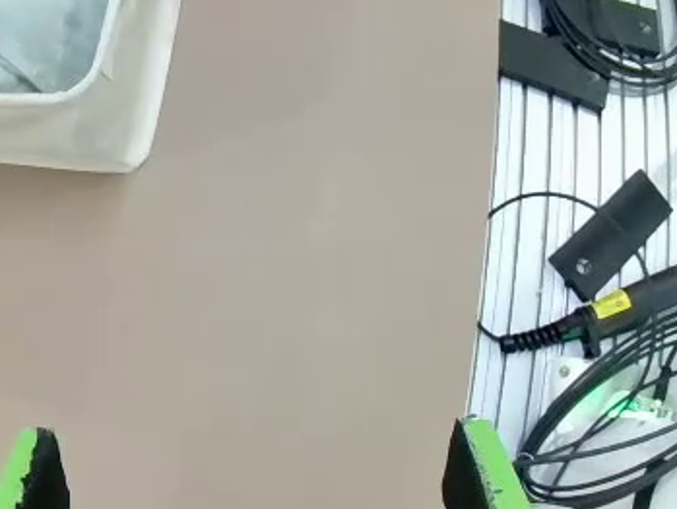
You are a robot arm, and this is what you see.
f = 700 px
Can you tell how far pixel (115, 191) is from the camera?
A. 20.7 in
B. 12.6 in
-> A. 20.7 in
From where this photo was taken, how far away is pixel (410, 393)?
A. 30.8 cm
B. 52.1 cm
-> B. 52.1 cm
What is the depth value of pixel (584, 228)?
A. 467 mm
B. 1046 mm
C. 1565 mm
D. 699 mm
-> D. 699 mm
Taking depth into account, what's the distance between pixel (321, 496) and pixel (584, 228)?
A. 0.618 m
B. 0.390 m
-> B. 0.390 m
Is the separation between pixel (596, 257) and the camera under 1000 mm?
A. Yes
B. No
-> A. Yes
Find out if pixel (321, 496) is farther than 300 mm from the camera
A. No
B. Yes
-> B. Yes
